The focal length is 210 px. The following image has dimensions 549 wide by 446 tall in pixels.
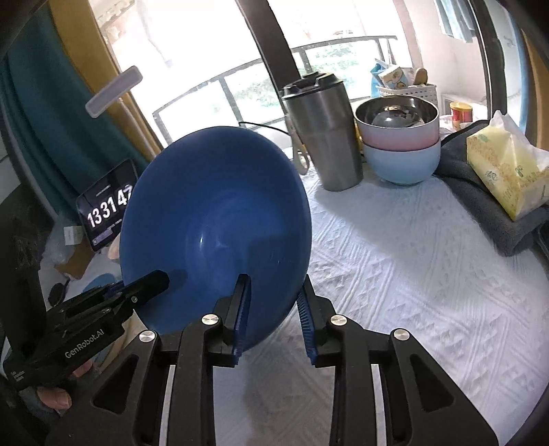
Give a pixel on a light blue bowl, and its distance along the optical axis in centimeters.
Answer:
(403, 163), 20.9 centimeters

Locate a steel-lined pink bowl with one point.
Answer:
[398, 124]

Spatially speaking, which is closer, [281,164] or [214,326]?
[214,326]

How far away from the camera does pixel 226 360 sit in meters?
0.07

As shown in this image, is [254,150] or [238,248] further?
[238,248]

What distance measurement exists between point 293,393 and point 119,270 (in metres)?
0.42

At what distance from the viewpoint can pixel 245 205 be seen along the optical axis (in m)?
0.18

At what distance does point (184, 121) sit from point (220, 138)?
2.06 meters

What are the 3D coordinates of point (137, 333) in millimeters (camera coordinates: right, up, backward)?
(-189, -154, -222)

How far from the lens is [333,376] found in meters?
0.13

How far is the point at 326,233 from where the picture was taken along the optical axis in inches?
9.81

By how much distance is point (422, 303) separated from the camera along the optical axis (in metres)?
0.14

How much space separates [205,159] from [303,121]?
148 mm

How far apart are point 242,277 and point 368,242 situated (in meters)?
0.16

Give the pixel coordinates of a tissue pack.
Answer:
(508, 168)

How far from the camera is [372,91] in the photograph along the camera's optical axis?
1.111ft

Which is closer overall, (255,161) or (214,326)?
(214,326)

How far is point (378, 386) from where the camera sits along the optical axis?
10.6 centimetres

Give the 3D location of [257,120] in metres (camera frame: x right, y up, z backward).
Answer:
(-0.140, 0.987, -1.839)

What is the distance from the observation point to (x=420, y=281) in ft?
0.50

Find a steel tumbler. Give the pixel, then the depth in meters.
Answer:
[324, 130], 0.242 meters
